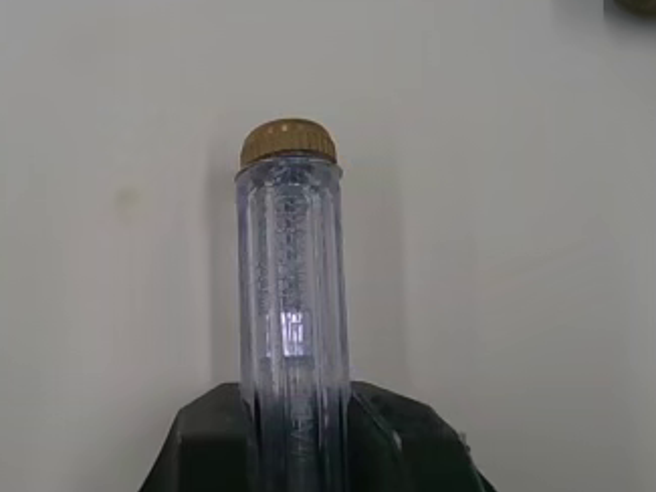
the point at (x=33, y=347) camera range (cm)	10.0
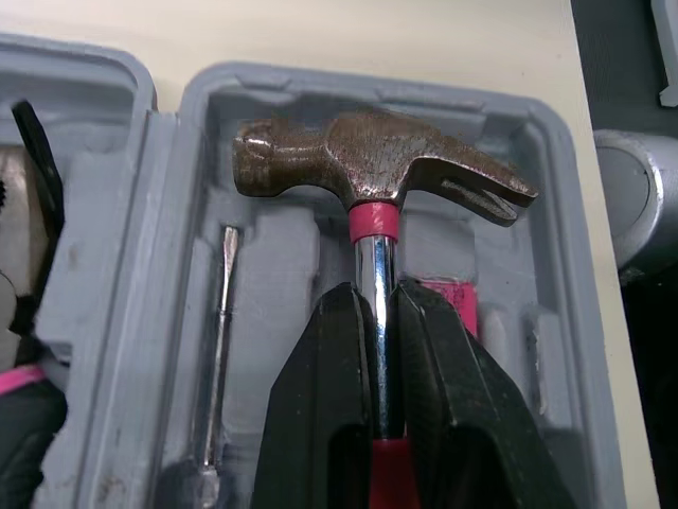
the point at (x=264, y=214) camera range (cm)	11.9
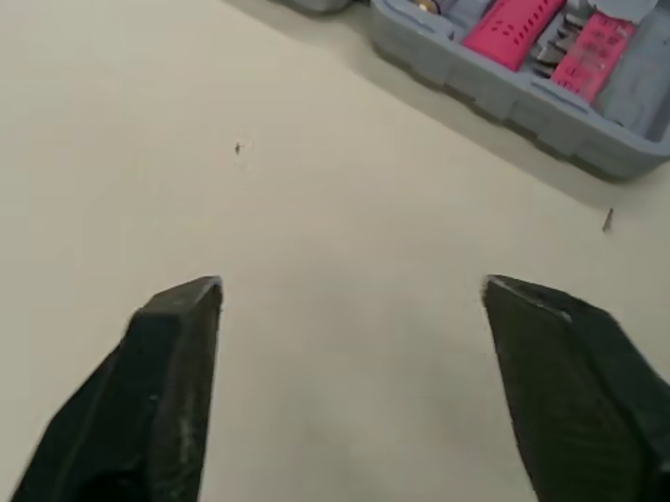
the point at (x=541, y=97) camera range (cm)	18.9
